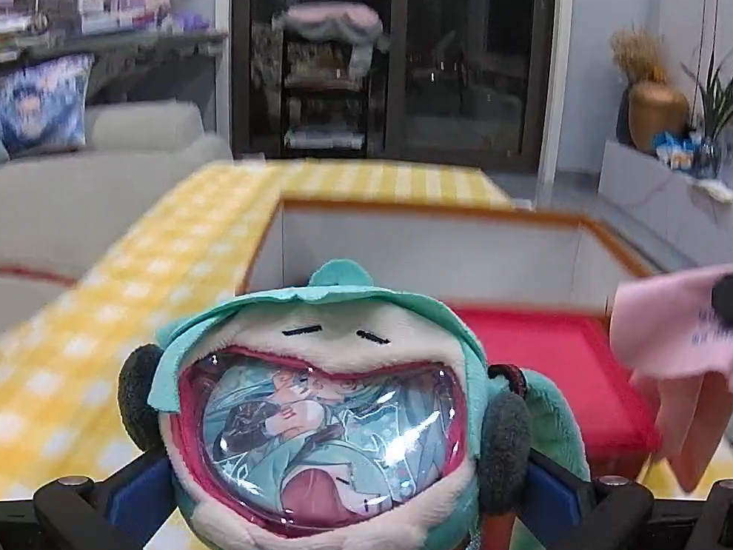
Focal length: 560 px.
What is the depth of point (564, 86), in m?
2.486
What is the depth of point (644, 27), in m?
2.246
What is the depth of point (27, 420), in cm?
34.9
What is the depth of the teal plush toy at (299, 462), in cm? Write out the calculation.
True size ~ 7.2 cm
Endpoints: (202, 540), (469, 329)
Size in pixels = sqrt((469 - 202)**2 + (540 - 329)**2) = 340 px
Distance = focal length * true size / size in pixels = 560 * 7.2 / 340 = 11.9 cm
